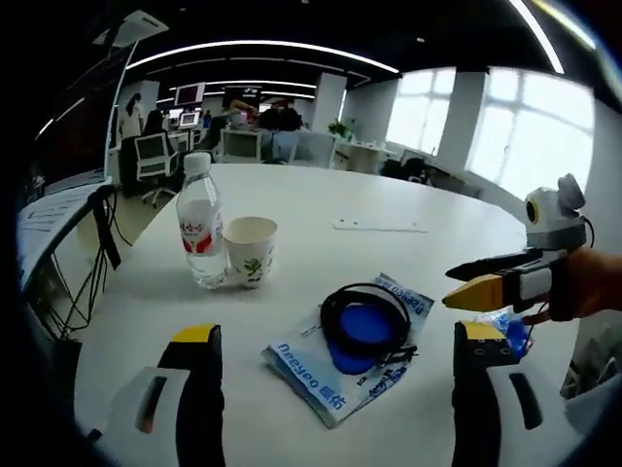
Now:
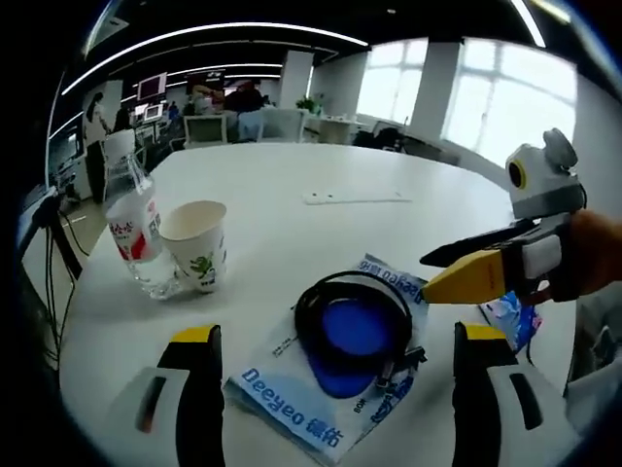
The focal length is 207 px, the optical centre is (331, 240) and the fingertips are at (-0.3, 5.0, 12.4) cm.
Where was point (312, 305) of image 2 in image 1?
[334, 305]
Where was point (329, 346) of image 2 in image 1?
[344, 335]
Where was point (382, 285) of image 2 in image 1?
[390, 297]
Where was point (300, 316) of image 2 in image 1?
[324, 312]
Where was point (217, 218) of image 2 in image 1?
[270, 232]
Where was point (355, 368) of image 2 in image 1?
[361, 353]
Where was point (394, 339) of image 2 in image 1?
[394, 336]
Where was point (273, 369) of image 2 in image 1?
[300, 346]
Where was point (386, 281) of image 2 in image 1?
[394, 294]
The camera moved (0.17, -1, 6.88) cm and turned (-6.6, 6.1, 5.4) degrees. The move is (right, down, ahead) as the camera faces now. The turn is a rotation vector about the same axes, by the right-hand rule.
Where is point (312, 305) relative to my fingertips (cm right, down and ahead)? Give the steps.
Match in image 1: (334, 305)
Lens distortion: small
Without the rotation = (334, 305) rotated by (6.6, -6.1, -5.4) degrees = (317, 280)
Shift in y = 280 - 305 = -25 px
Pixels from centre = 280 - 240 = 40 px
Depth = (focal length × move down - pixels from centre × move ahead) / shift = (207 × (-1) - 40 × 6.88) / (-25) = (-207 - 275.2) / (-25) = -482.2 / (-25) = 19.3 cm
Right of the camera ≈ -1.8 cm
Down from the camera ≈ 6.3 cm
From the fingertips = (right, down, depth) - fingertips = (-1.8, 6.3, 19.3) - (-0.3, 5.0, 12.4) = (-1.5, 1.3, 6.9) cm
Between the fingers? no
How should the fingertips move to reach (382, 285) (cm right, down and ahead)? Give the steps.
Match in image 1: (390, 297)
Lens distortion: too large to triangulate
Estimated depth ≈ 22.8 cm
Right of the camera ≈ 5.9 cm
Down from the camera ≈ 5.2 cm
From the fingertips = (right, down, depth) - fingertips = (5.9, 5.2, 22.8) - (-0.3, 5.0, 12.4) = (6.2, 0.2, 10.4) cm
Between the fingers? no
